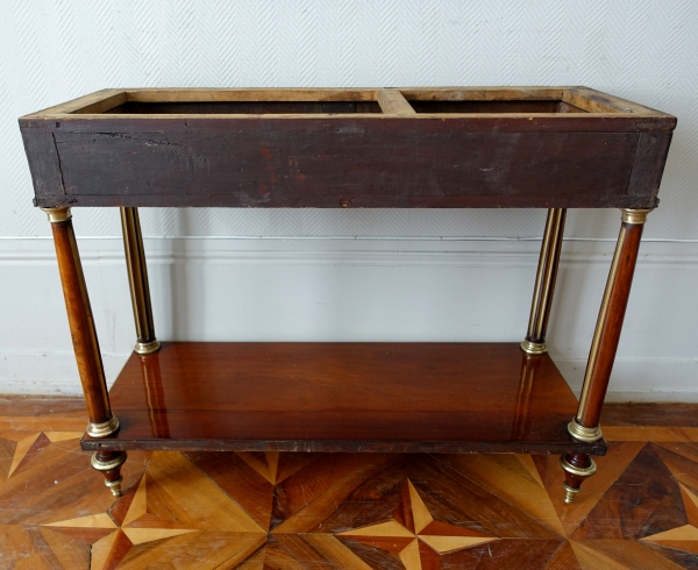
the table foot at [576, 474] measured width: 0.06m
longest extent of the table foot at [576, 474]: 0.11m
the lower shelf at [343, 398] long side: 1.03m
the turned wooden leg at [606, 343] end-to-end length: 0.58m
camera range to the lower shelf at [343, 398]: 1.87m
